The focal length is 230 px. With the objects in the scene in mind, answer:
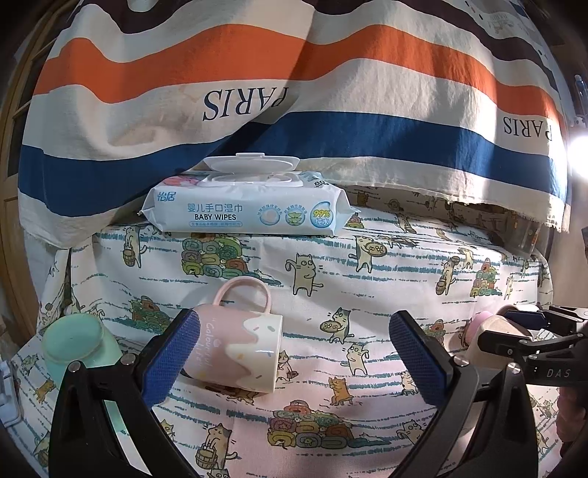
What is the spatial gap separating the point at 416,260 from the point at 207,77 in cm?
30.1

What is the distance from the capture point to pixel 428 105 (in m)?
0.232

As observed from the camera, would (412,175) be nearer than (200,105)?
No

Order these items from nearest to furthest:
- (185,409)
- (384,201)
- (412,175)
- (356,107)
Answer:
(185,409), (356,107), (412,175), (384,201)

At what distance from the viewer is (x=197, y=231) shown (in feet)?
0.688

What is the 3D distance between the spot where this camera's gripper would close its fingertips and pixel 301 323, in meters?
0.135

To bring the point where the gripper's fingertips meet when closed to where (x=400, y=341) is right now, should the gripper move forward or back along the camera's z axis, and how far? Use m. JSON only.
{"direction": "back", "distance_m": 0.035}

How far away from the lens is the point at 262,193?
7.93 inches

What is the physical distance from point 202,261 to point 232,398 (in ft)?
0.470

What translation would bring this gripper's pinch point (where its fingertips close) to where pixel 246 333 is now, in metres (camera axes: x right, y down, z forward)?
(-0.039, 0.040, 0.050)

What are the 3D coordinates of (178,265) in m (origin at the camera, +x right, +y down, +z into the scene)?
(-0.126, 0.022, 0.226)

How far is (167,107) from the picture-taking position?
158 mm

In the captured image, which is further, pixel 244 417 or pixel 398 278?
pixel 398 278

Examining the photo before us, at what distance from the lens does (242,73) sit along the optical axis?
0.594 feet

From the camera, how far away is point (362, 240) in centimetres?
24.0

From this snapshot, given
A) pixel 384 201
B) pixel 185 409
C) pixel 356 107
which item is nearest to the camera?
pixel 185 409

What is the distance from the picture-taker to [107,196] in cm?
17.1

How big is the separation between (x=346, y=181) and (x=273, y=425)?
1.006 ft

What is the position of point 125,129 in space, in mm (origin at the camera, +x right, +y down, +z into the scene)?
(-159, -110, 148)

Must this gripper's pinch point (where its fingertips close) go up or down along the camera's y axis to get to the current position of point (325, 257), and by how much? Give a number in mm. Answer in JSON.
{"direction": "up", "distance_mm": 23}

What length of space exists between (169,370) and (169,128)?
21.2 cm

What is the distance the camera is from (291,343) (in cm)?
25.9

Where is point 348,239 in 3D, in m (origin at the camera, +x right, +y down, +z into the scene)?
(0.060, -0.007, 0.240)

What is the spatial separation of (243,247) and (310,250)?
68 mm

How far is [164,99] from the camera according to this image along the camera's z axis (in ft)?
0.495

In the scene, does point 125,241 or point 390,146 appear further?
point 390,146

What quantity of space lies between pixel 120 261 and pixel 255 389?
0.683 feet
